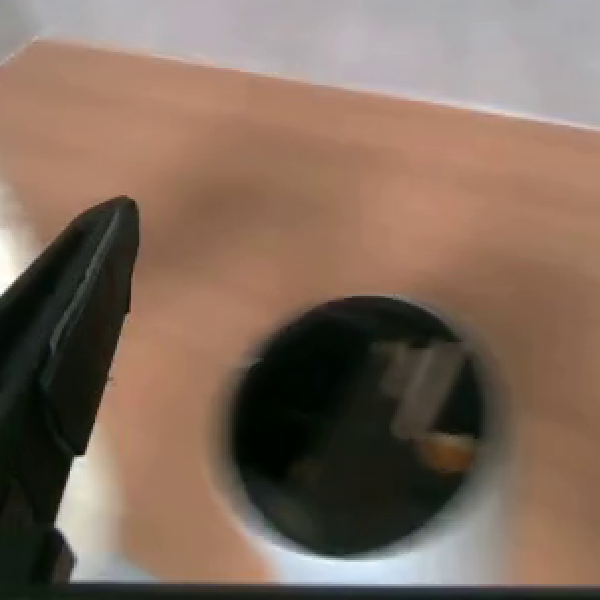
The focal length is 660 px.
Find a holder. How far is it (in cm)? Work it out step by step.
Location: (353, 419)
Edges: (222, 439), (504, 439)
Size in the image = 504 - 222 = 282 px
Physical size ≈ 13.9 cm
Distance = focal length · physical size / size in the image = 660 · 13.9 / 282 = 32.5 cm
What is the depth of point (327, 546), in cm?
29.2
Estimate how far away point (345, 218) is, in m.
0.719
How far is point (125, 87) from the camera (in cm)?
100.1
